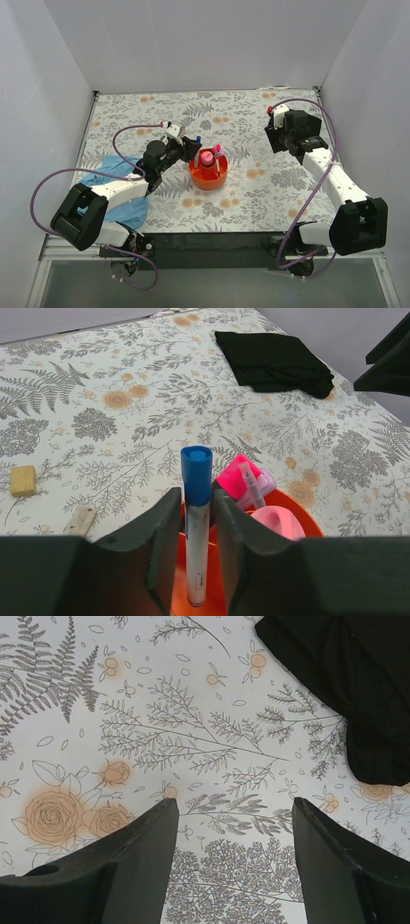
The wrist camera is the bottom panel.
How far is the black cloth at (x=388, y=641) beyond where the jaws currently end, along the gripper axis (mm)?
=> Approximately 189 mm
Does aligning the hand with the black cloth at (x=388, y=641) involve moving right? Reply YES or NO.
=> YES
